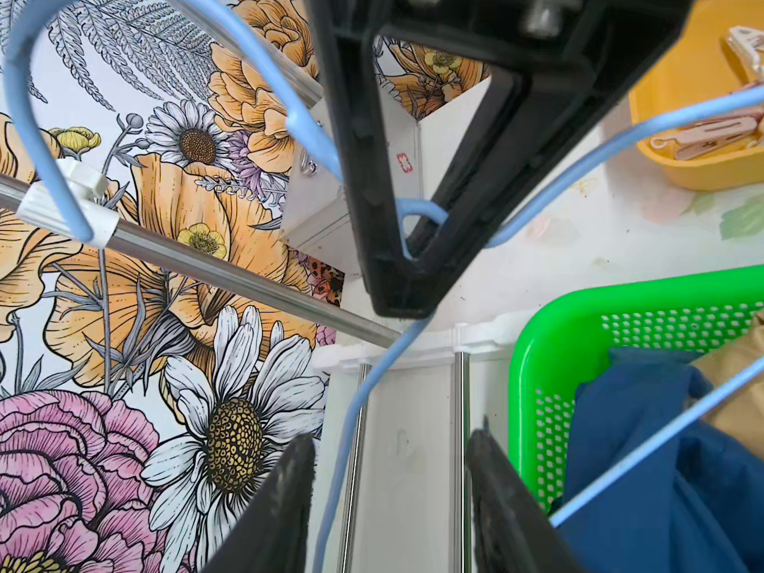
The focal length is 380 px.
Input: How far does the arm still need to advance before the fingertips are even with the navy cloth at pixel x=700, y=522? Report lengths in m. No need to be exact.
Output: It's 0.04 meters.
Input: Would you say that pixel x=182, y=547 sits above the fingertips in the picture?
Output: No.
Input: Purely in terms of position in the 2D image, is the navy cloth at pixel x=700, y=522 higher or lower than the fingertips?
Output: The navy cloth at pixel x=700, y=522 is lower in the 2D image.
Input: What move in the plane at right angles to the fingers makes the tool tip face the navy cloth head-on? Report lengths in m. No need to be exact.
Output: About 0.14 meters right and 0.10 meters down.
